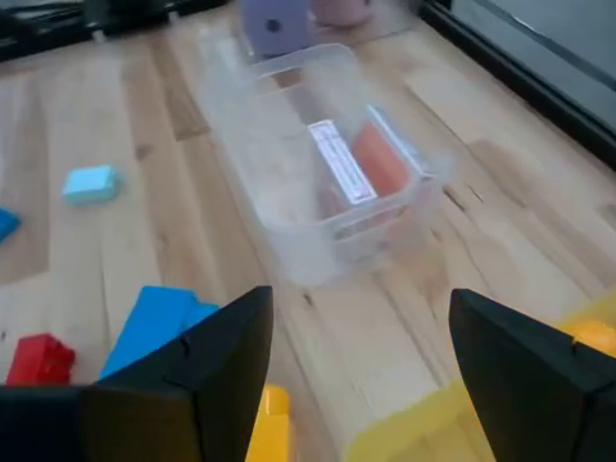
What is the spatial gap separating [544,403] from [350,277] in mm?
259

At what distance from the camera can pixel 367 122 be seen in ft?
1.131

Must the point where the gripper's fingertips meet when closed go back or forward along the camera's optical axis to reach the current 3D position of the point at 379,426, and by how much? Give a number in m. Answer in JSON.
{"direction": "forward", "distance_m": 0.148}

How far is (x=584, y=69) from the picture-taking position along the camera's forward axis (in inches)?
76.23

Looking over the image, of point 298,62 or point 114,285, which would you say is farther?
point 298,62

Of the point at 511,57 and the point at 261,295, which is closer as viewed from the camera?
the point at 261,295

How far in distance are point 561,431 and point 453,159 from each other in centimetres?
36.1

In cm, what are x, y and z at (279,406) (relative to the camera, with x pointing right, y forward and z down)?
(-1.7, 24.6, 10.3)

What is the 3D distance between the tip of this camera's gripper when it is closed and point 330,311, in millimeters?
205

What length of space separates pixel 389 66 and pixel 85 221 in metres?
0.376

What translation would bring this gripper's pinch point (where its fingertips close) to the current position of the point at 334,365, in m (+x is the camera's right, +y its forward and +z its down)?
(0.004, 0.176, 0.072)

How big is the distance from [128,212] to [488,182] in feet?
1.084

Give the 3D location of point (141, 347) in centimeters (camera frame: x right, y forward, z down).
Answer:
(-10.8, 27.4, 7.5)

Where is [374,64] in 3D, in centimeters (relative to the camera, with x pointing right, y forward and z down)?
(8.1, 50.8, -20.3)

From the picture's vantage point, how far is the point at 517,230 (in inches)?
13.30

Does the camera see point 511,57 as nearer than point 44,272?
No

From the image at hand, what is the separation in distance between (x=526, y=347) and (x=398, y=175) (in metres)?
0.247

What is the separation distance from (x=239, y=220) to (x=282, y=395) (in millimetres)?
169

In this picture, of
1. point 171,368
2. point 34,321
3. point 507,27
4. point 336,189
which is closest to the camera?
point 171,368

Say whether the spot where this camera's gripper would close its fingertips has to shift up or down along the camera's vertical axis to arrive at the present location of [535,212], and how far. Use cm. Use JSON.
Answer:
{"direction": "up", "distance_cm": 3.5}

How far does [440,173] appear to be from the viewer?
0.964ft

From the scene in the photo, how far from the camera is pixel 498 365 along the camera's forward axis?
3.15 inches

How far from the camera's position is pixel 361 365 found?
28.2 cm

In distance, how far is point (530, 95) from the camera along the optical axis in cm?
43.2

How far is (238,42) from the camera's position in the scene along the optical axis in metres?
0.567

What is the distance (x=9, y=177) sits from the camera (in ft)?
1.435

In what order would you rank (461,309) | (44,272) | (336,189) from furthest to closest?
(44,272) → (336,189) → (461,309)
